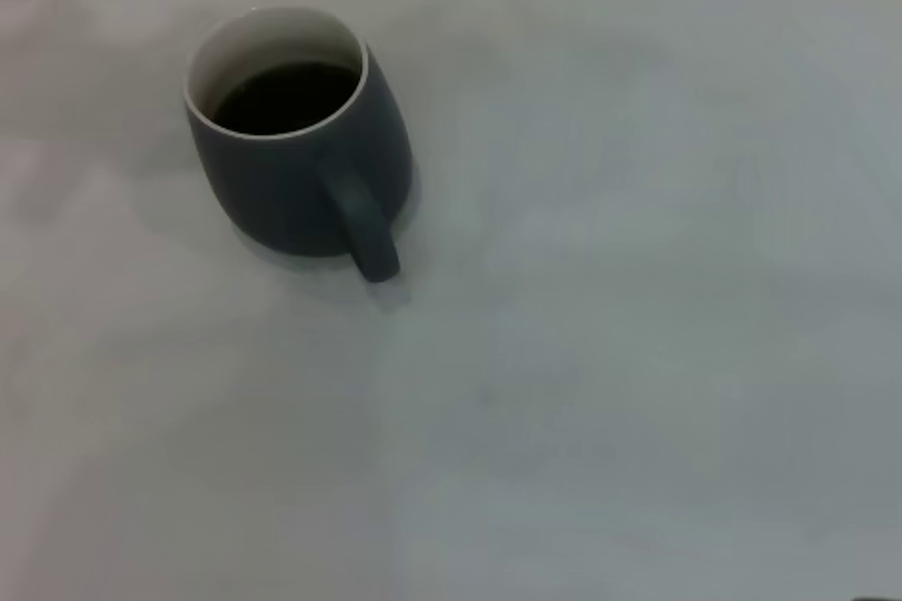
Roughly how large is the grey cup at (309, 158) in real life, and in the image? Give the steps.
Real size ≈ 11.9 cm
Opposite edges: (254, 12), (345, 255)
Size in pixels = √((345 − 254)² + (255 − 12)²) = 259 px
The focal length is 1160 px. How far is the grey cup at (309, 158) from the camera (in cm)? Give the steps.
Depth = focal length × real size / size in pixels = 1160 × 11.9 / 259 = 53.3 cm
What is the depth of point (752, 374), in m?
0.537
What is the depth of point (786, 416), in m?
0.527
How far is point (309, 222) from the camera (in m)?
0.542
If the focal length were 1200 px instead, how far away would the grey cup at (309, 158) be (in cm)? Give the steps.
Depth = focal length × real size / size in pixels = 1200 × 11.9 / 259 = 55.1 cm
